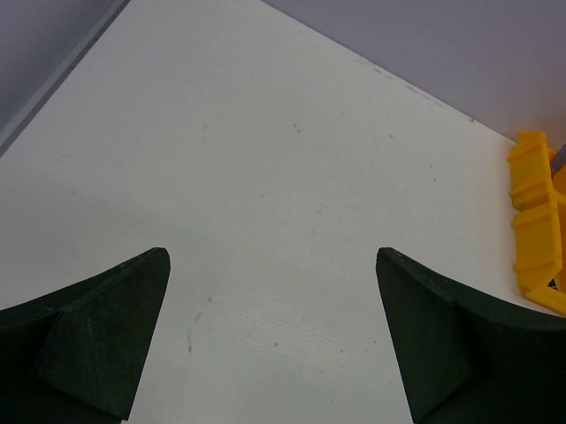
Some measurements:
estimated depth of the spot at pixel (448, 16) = 0.564 m
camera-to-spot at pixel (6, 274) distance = 0.329 m
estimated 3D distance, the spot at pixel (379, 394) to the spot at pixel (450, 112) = 0.550 m
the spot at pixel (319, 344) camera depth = 0.414 m
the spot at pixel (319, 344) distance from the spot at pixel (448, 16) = 0.557 m
